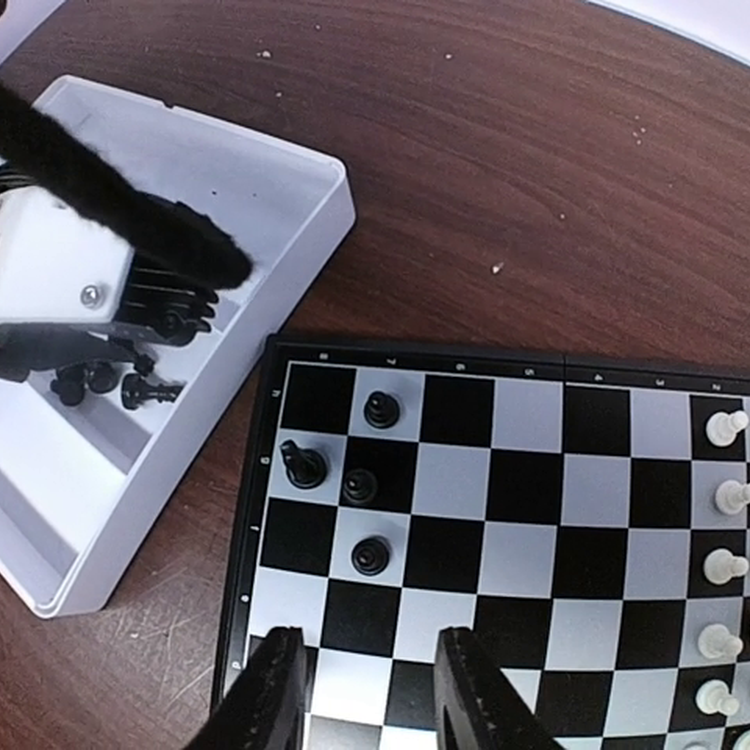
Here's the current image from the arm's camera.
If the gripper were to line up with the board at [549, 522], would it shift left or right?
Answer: right
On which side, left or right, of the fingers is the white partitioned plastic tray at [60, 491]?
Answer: left
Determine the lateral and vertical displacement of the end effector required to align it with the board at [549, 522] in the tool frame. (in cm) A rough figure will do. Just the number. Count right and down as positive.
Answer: [8, 6]
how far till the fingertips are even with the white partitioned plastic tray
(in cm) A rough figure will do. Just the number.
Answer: 15
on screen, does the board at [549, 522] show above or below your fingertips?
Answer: above
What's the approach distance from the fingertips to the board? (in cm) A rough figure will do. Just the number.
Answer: 10
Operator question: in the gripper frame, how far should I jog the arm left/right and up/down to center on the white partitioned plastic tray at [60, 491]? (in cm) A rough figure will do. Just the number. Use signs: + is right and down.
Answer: [-17, 8]
